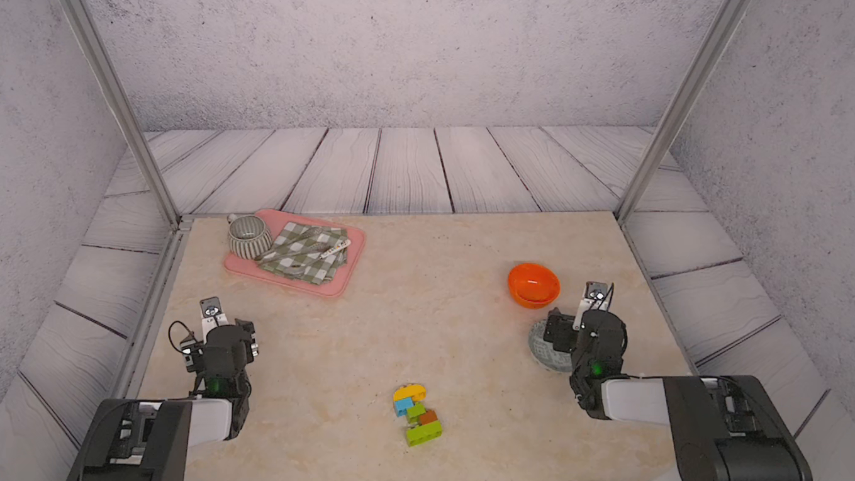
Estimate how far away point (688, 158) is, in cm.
102.3
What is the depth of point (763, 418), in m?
0.480
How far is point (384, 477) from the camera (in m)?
0.830
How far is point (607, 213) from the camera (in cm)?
125.4
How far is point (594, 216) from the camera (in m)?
1.245
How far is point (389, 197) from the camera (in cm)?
123.1
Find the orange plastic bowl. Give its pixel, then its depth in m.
(534, 286), 1.058 m
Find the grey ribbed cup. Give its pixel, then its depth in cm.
(250, 238), 109.1 cm
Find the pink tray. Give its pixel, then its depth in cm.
(319, 256), 112.9 cm
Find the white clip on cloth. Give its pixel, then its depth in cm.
(341, 244), 114.4 cm
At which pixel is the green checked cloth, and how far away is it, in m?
(316, 254), 1.131 m
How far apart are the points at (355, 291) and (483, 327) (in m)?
0.294
